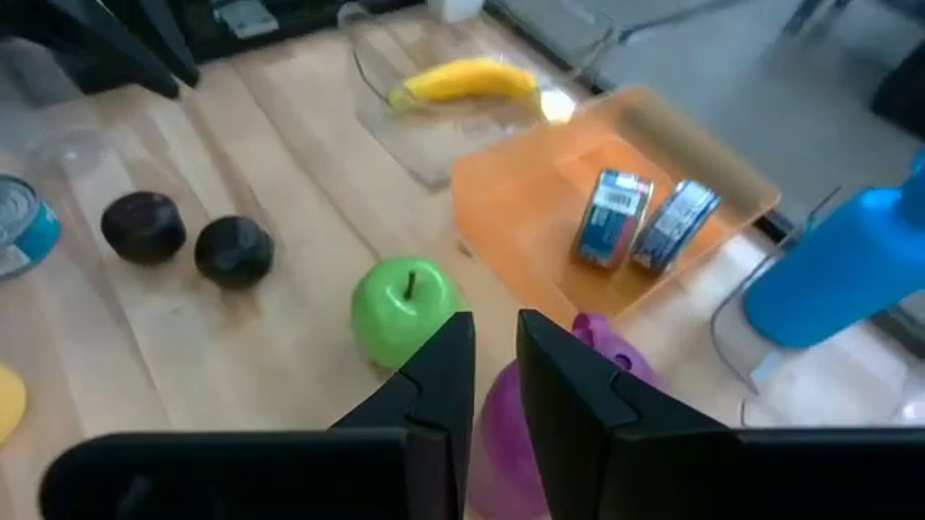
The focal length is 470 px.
| width of the orange tray seen at 522,182 in scene | 18.1 centimeters. |
| the can seen at 622,195 length estimate | 8.0 centimeters. |
| the orange tray seen at 522,182 → the banana seen at 477,77 length | 13.9 centimeters. |
| estimated width of the can seen at 622,195 | 4.3 centimeters. |
